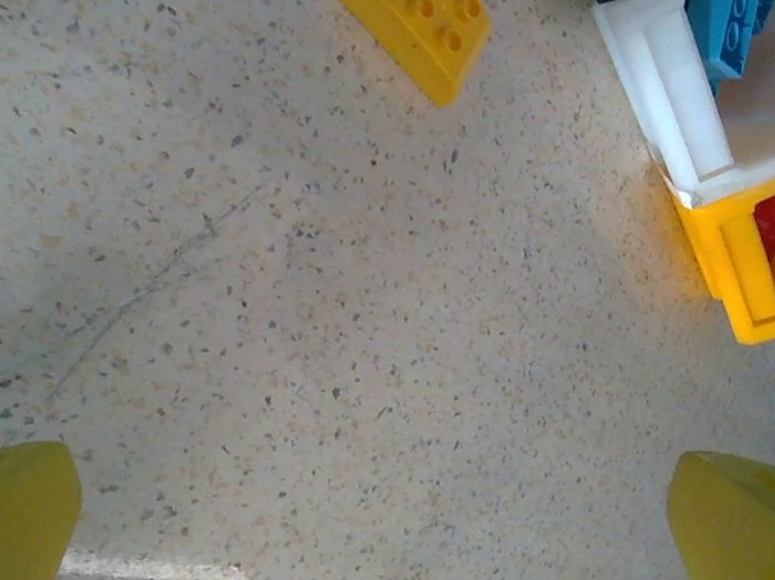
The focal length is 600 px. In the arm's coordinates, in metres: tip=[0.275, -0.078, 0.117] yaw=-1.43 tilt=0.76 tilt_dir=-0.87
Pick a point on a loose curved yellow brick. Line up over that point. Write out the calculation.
Loose curved yellow brick: at (412, 3)
Where the gripper would land: (149, 347)
Offset right in the picture ≈ 0.081 m
Offset up in the picture ≈ 0.109 m
Picture right, in the arm's axes = (cos(yaw), sin(yaw)) = (cos(-1.43), sin(-1.43)) = (0.140, -0.990)
Picture up, in the arm's axes = (-sin(yaw), cos(yaw)) = (0.990, 0.140)
Move = offset right × picture right + offset up × picture up = 0.081 × (0.140, -0.990) + 0.109 × (0.990, 0.140) = (0.119, -0.065) m
Target = tip + move = (0.275, -0.078) + (0.119, -0.065) = (0.394, -0.143) m
Distance to move = √(0.119² + (-0.065)²) = 0.136 m
Lined up before moving (within 0.02 m)? 0.136 ≥ 0.02, so no
